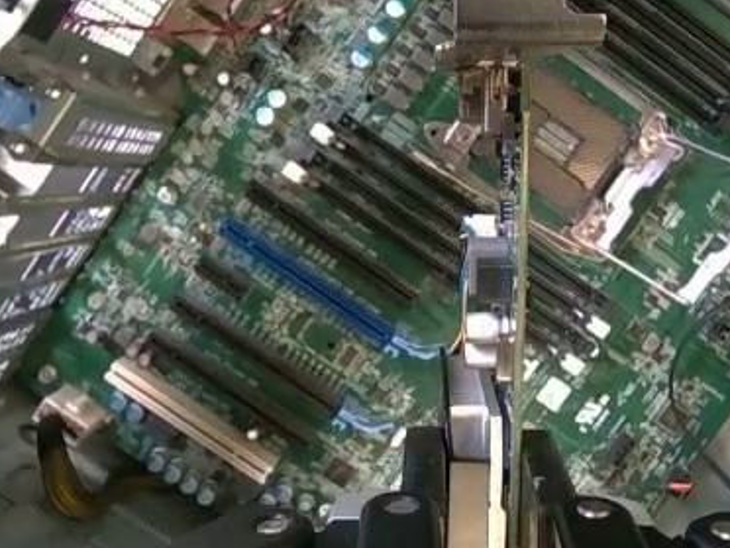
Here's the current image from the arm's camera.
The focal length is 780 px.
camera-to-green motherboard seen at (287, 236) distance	35.3cm.
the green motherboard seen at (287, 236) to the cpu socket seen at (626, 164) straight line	15.6cm.
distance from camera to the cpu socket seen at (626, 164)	33.7cm.
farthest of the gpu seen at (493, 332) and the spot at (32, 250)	The spot at (32, 250).
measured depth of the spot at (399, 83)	34.1cm.
